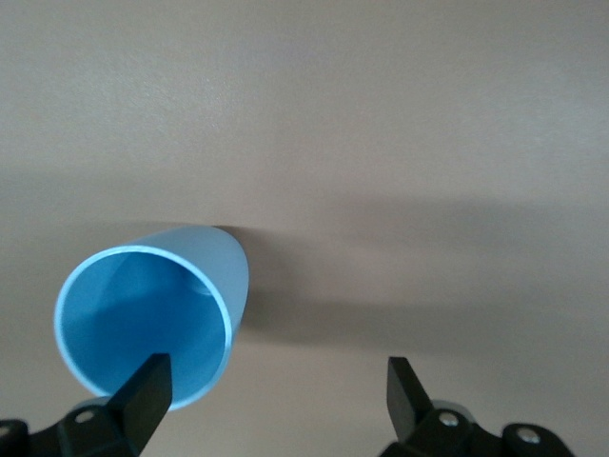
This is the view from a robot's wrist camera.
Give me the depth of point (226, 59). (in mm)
234 millimeters
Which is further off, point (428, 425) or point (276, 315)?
point (276, 315)
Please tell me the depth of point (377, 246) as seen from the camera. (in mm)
256 millimeters
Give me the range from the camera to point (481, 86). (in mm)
234 millimeters
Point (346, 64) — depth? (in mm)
233 millimeters
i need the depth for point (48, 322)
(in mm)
274 millimeters
